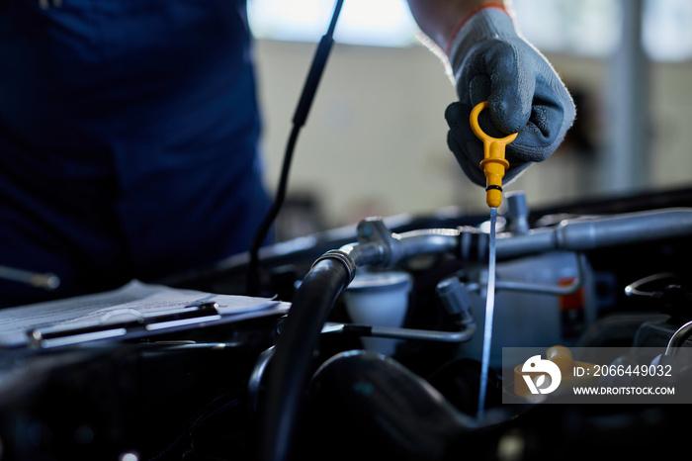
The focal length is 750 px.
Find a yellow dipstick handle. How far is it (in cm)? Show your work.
Pixel: (491, 157)
Opposite edges: (482, 102), (498, 206)
Apparent size = √((498 − 482)² + (206 − 102)²) = 105 px
True size ≈ 7.6 cm
Distance from the camera = focal length × true size ÷ apparent size = 750 × 7.6 ÷ 105 = 54.3 cm
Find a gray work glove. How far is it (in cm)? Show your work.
Pixel: (506, 95)
Opposite edges: (482, 10), (522, 170)
Apparent size = √((522 − 482)² + (170 − 10)²) = 165 px
True size ≈ 13.0 cm
Distance from the camera = focal length × true size ÷ apparent size = 750 × 13.0 ÷ 165 = 59.1 cm
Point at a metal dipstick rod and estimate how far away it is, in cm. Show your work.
Pixel: (493, 202)
Opposite edges: (478, 418), (487, 104)
Apparent size = √((487 − 478)² + (418 − 104)²) = 314 px
True size ≈ 22.8 cm
Distance from the camera = focal length × true size ÷ apparent size = 750 × 22.8 ÷ 314 = 54.5 cm
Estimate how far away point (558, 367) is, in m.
0.50
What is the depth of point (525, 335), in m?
0.65
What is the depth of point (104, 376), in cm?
39.9
